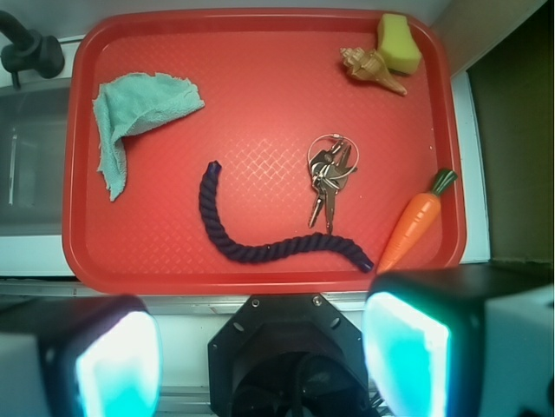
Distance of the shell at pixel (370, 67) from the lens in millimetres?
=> 292
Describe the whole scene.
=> A red tray holds several small items, including a teal cloth, a piece of dark rope, a bunch of keys, a carrot, a shell and a sponge. A sink and part of a black faucet are at the left. Dark gripper parts with glowing cyan areas show along the bottom edge.
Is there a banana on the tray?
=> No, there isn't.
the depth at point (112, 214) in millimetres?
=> 301
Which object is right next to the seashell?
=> The yellow-green sponge.
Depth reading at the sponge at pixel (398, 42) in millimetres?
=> 292
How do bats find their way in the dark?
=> Many bats make high-pitched sounds and listen for the echoes.
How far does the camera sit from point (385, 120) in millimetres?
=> 313
